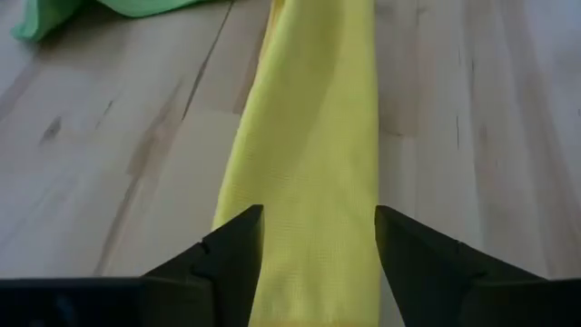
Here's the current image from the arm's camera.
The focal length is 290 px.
Where along the depth axis is the point at (x=550, y=226), counting from the camera? Roughly is fine.

0.20 m

The point at (x=10, y=93) is how far from the camera? Roughly is fine.

0.21 m

distance from camera to the point at (x=101, y=233)? Roughly is fine.

0.18 m

I want to know how far the point at (x=398, y=256) is from the camera. Roughly is fine.

0.09 m

Need depth of the point at (x=435, y=189) from the camera. Roughly is fine.

0.21 m

